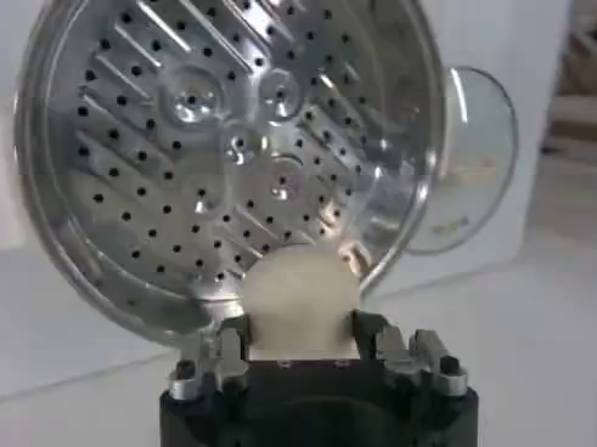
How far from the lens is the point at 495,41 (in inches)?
23.33

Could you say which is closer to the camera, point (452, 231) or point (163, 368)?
point (163, 368)

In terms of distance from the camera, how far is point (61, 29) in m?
0.23

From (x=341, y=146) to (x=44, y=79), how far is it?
235mm

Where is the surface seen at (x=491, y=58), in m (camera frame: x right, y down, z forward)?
(0.287, -0.245, 0.598)

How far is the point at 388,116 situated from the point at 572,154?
4.391 feet

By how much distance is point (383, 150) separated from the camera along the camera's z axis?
15.08 inches

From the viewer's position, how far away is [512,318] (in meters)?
0.58

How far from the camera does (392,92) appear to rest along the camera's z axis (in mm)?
353

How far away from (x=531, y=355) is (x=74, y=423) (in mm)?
548

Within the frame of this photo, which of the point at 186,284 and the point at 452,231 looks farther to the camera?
the point at 452,231

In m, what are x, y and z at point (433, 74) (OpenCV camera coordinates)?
(0.102, -0.112, 0.303)

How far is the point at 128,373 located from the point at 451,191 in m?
0.54

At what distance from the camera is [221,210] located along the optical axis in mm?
337

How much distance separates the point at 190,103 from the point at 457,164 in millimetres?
422

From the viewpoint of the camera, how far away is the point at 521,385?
17.90 inches

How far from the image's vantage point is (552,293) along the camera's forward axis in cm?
64.5

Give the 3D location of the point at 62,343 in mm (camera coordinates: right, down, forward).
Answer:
(-278, 141, 451)

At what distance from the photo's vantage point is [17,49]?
0.36 meters

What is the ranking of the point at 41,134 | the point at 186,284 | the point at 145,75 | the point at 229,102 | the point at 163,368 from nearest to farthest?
the point at 41,134 → the point at 145,75 → the point at 229,102 → the point at 186,284 → the point at 163,368

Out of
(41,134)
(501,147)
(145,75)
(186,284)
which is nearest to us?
(41,134)

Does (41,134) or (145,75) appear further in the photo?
(145,75)

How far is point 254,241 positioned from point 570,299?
543mm
